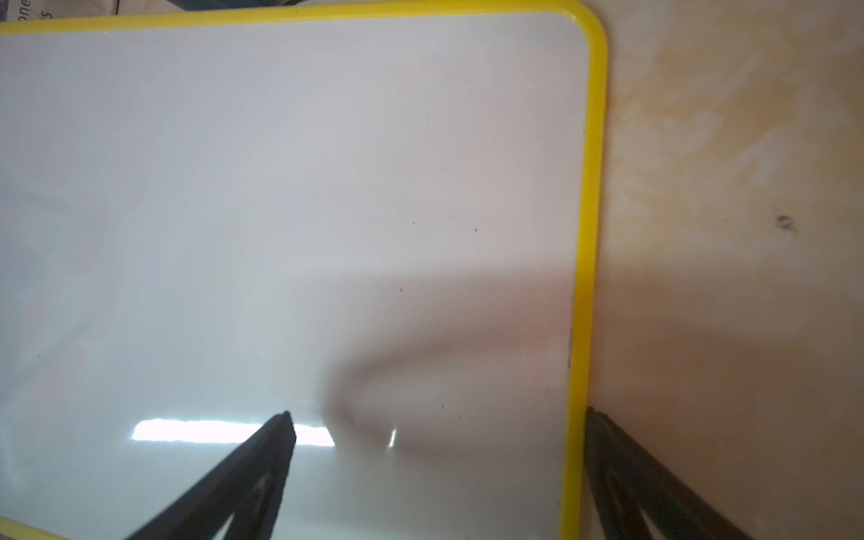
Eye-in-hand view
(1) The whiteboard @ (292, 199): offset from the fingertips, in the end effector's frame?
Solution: Left 54 millimeters; up 57 millimeters; forward 51 millimeters
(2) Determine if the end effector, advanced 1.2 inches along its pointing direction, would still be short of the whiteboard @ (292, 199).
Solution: Yes
